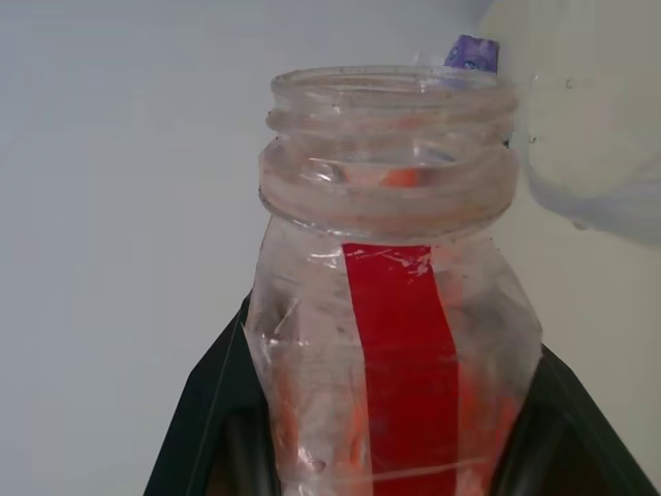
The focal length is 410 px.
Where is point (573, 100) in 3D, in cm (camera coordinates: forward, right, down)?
(38.5, 23.2, -14.3)

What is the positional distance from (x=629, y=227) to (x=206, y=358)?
12.47 inches

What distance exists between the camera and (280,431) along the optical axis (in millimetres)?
65

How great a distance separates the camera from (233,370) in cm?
6.7

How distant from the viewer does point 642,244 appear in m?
0.27

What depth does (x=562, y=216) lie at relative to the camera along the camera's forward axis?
0.37 metres

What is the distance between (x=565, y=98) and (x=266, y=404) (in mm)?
448

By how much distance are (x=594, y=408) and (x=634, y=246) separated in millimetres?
266

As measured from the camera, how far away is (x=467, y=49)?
1.799ft

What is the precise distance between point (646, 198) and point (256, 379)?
12.35 inches

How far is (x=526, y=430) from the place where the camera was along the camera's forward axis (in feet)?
0.22

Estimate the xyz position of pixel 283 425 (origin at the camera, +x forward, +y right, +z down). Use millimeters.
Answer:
(65, -8, 28)

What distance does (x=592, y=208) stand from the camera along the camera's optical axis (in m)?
0.33

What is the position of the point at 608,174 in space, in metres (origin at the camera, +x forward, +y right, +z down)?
(0.316, 0.218, -0.060)

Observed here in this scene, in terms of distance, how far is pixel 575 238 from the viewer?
0.34m

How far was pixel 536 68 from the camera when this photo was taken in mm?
447
